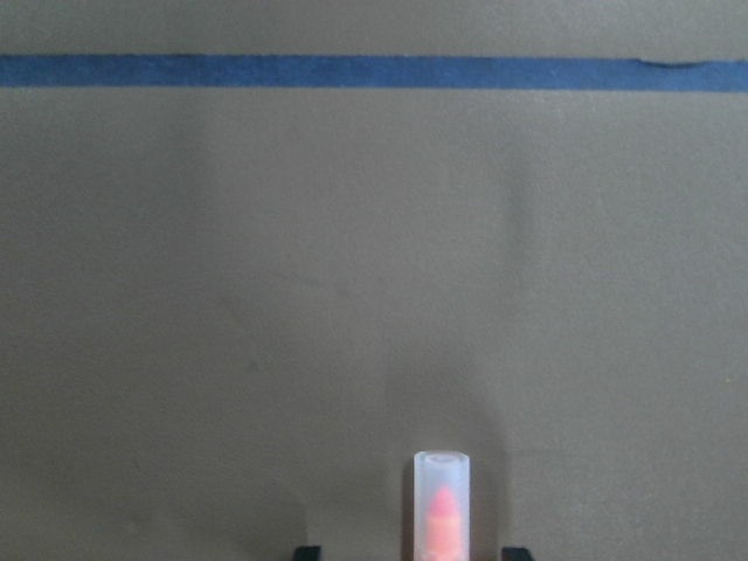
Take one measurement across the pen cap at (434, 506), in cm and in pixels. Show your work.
Physical size ≈ 1.5 cm
Endpoints: (414, 506), (468, 506)
Size in the image = 468 - 414 = 54 px
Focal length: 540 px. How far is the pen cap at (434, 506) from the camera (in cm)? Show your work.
Distance = focal length × physical size / size in the image = 540 × 1.5 / 54 = 15.0 cm
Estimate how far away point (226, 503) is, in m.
0.159
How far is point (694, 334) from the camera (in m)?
0.162
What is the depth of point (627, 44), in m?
0.166
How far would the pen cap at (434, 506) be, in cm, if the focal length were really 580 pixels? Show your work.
Distance = focal length × physical size / size in the image = 580 × 1.5 / 54 = 16.1 cm
